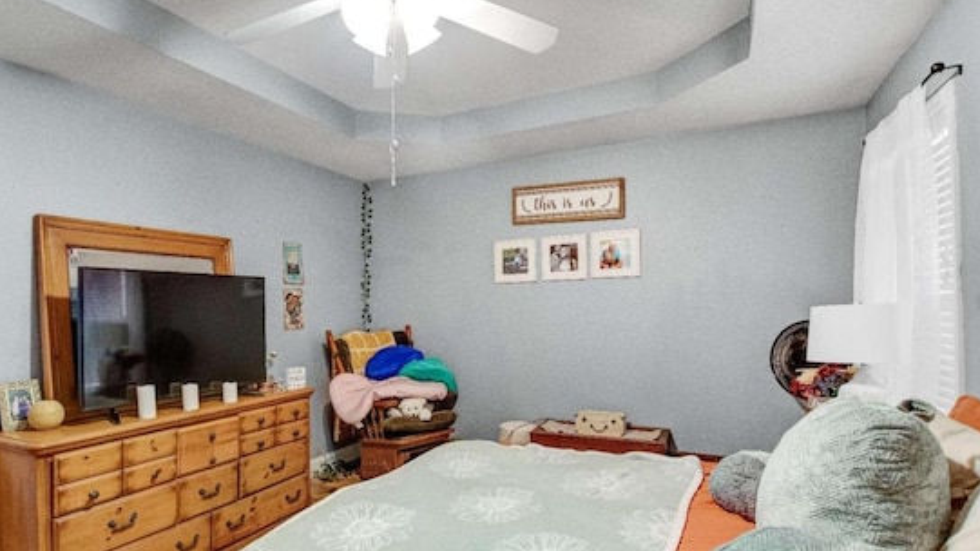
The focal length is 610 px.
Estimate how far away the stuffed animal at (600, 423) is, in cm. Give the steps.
Edges: (574, 421), (627, 425)
Physical size ≈ 35.4 cm
Size in pixels = sqrt((627 - 574)^2 + (425 - 421)^2) = 53 px
Depth = focal length * physical size / size in pixels = 610 * 35.4 / 53 = 407.4 cm
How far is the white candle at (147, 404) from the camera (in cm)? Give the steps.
Edges: (145, 384), (147, 420)
Physical size ≈ 17.1 cm
Size in pixels = sqrt((147 - 145)^2 + (420 - 384)^2) = 36 px
Depth = focal length * physical size / size in pixels = 610 * 17.1 / 36 = 289.8 cm
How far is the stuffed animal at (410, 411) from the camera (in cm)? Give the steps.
Edges: (389, 409), (433, 414)
Physical size ≈ 31.3 cm
Size in pixels = sqrt((433 - 389)^2 + (414 - 409)^2) = 44 px
Depth = focal length * physical size / size in pixels = 610 * 31.3 / 44 = 433.9 cm
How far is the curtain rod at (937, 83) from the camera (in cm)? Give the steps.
Edges: (924, 95), (963, 66)
Physical size ≈ 17.6 cm
Size in pixels = sqrt((963 - 924)^2 + (95 - 66)^2) = 49 px
Depth = focal length * physical size / size in pixels = 610 * 17.6 / 49 = 219.1 cm
